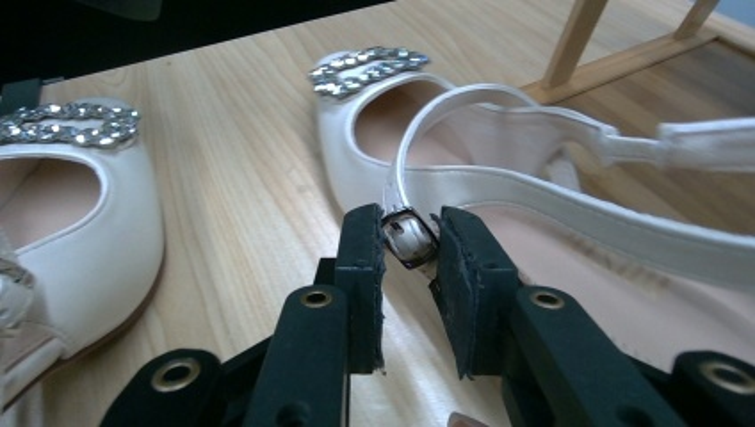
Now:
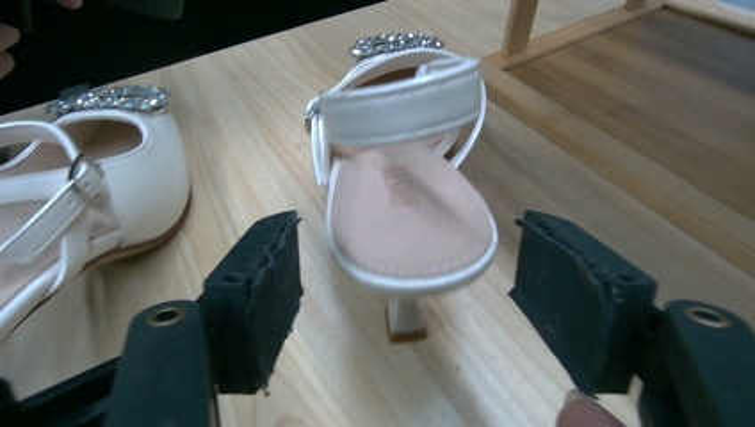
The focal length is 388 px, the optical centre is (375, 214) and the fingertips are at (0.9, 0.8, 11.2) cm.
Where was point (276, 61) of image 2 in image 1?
[274, 66]
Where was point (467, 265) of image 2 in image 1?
out of view
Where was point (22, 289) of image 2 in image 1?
out of view
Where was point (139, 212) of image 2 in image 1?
[88, 307]
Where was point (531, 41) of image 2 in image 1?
[575, 71]
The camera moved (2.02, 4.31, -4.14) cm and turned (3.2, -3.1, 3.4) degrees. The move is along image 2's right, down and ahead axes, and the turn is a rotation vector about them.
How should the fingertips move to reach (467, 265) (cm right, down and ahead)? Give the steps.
Same point in image 1: out of view, so can't triangulate
Depth by eye ≈ 8.7 cm
Right of the camera = (x − centre x) × depth ÷ focal length = (467 − 375) × 8.7 ÷ 388 = 2.1 cm
Down from the camera = (y − centre y) × depth ÷ focal length = (265 − 214) × 8.7 ÷ 388 = 1.1 cm
From the fingertips = (right, down, depth) − fingertips = (2.1, 1.1, 8.7) − (0.9, 0.8, 11.2) = (1.2, 0.3, -2.5) cm
If I closed now, would that point be between the fingertips? yes
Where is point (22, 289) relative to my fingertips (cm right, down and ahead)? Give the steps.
Same point in image 1: out of view, so can't triangulate
Depth by eye ≈ 12.0 cm
Right of the camera ≈ -11.1 cm
Down from the camera ≈ 2.3 cm
From the fingertips = (right, down, depth) − fingertips = (-11.1, 2.3, 12.0) − (0.9, 0.8, 11.2) = (-12.0, 1.5, 0.8) cm
If I closed now, would that point be between the fingertips? no
